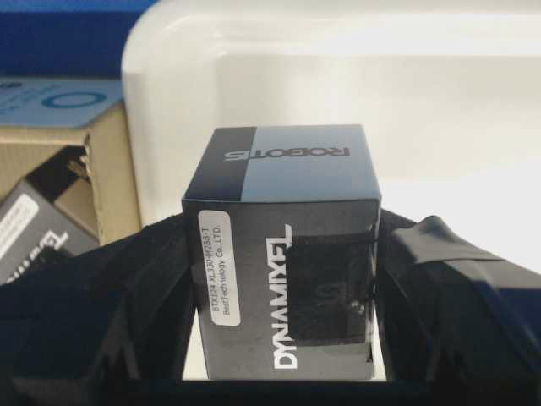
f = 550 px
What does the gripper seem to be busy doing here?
It seems to be moving a small packaged box between a cardboard box and a white tray.

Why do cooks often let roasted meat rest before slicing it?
Resting helps the meat keep more of its juices when it is cut.

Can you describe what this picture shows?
Two dark gripper fingers hold a small black and grey-blue box with printed lettering over a white tray, with a cardboard box holding a similar dark box on the left.

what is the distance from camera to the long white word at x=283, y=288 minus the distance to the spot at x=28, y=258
My estimate is -78mm.

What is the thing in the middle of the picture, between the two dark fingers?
A small Dynamixel product box

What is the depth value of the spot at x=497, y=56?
Roughly 213mm from the viewpoint.

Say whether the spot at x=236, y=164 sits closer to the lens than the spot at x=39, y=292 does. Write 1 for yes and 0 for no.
0

